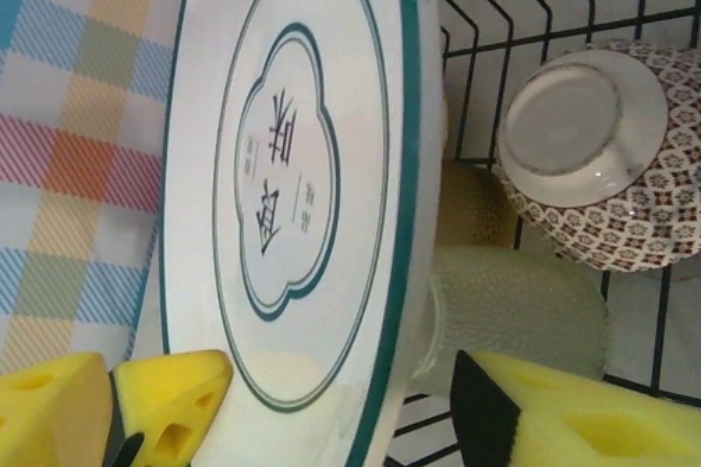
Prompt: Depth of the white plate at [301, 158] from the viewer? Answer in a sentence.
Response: The white plate is at a depth of 5.8 inches.

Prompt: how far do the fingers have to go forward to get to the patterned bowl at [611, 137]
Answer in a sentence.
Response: Along the gripper's pointing direction, the patterned bowl at [611, 137] lies ahead of the fingertips by 5.5 inches.

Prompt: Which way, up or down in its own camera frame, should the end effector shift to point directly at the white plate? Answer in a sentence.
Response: To face the white plate head-on, the arm should shift in its camera frame up.

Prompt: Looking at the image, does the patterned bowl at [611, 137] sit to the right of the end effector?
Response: Yes.

